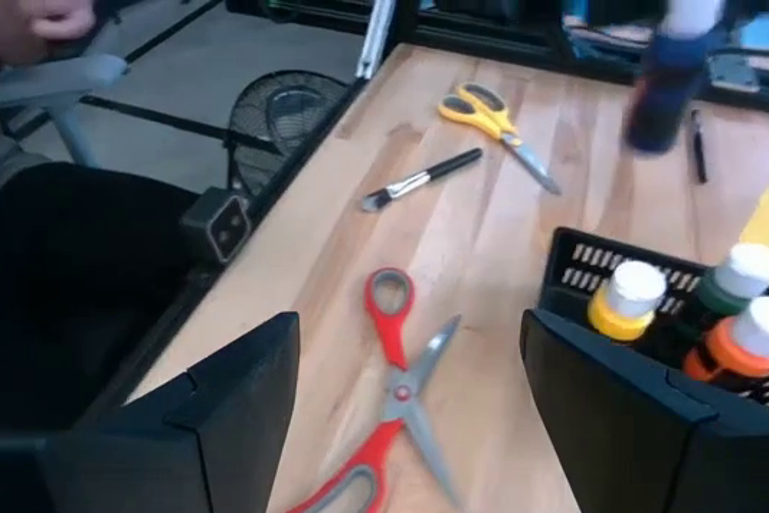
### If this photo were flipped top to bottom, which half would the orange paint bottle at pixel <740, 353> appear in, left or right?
right

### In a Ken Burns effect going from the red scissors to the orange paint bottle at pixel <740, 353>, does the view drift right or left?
right

